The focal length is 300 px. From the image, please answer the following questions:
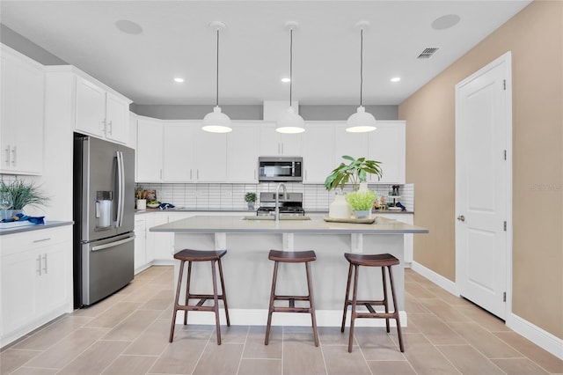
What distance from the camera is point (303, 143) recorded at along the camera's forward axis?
499 cm

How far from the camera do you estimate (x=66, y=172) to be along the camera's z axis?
9.44 feet

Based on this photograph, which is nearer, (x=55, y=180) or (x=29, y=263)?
(x=29, y=263)

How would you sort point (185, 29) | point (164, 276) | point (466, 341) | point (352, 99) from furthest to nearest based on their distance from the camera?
point (352, 99) > point (164, 276) > point (185, 29) > point (466, 341)

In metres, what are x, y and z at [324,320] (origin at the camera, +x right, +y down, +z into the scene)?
(0.38, 1.17, 2.61)

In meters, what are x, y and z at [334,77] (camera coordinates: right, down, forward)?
(0.71, -1.48, 3.96)

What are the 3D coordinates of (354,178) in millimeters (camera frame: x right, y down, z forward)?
(750, -94, 3020)

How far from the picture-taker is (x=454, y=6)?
2488 mm

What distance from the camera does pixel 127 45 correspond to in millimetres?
3164

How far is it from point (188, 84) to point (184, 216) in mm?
2053

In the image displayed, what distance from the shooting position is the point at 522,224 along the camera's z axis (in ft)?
8.16

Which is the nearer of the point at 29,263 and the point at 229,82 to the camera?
the point at 29,263

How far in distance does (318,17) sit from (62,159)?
2.76m

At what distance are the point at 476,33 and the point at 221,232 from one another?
10.1ft

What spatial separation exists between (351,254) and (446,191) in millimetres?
2015

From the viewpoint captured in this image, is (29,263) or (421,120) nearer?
(29,263)

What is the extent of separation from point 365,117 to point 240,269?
70.9 inches

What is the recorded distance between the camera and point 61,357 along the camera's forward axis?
6.98 ft

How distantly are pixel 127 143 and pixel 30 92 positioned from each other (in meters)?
1.25

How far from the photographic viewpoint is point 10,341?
7.56 ft

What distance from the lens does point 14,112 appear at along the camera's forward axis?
2559 millimetres

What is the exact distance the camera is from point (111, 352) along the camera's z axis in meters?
2.20

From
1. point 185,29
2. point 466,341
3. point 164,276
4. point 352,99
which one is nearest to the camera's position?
point 466,341
